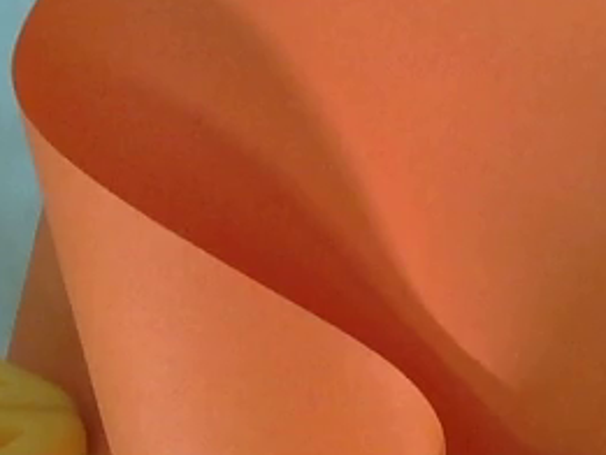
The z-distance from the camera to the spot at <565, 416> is 9.0 centimeters.
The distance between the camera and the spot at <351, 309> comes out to 10.6 centimeters.
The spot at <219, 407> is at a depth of 11.7 centimeters.
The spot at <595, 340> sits 8.7 centimeters from the camera.
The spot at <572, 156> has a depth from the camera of 8.5 centimeters.
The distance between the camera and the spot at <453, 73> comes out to 9.2 centimeters.
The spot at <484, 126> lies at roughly 9.1 centimeters from the camera.
